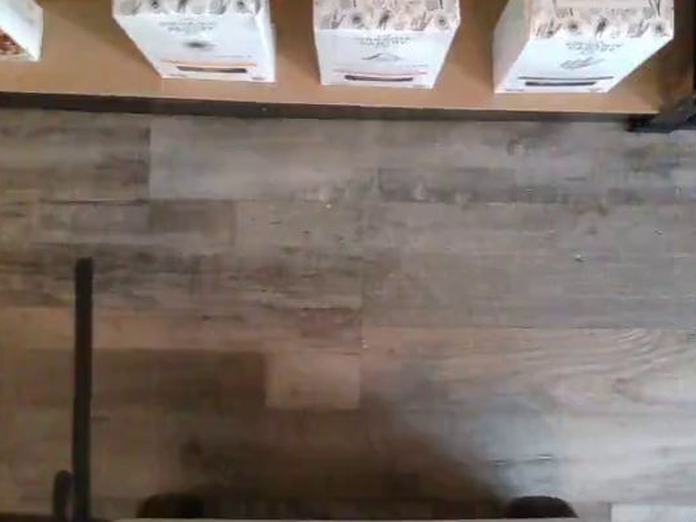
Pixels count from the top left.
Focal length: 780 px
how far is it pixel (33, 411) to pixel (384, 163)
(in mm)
They're about 488 millimetres apart.
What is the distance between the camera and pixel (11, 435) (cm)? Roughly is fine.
Roughly 89 centimetres.
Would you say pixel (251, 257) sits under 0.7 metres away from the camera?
No.
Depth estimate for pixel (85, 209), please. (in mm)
Its depth is about 907 millimetres.
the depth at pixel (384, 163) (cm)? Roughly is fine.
Maybe 91 centimetres.
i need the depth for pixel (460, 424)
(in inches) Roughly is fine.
Approximately 35 inches.
